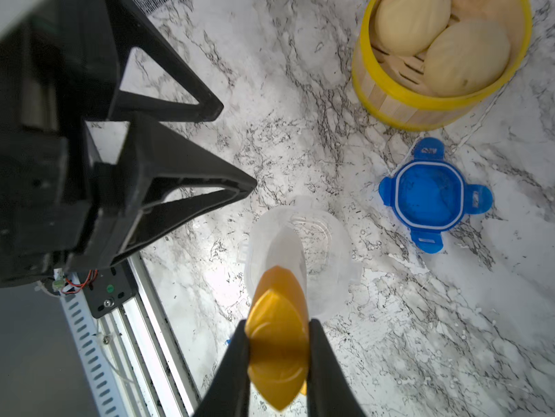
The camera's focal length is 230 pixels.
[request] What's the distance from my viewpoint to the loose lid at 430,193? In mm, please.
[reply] around 285mm
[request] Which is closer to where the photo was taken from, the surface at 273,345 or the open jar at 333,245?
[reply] the surface at 273,345
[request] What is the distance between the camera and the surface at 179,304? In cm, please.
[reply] around 32.2cm
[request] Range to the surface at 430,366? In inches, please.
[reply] around 10.7in
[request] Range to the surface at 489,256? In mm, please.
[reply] around 272mm
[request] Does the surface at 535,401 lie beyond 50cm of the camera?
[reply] no
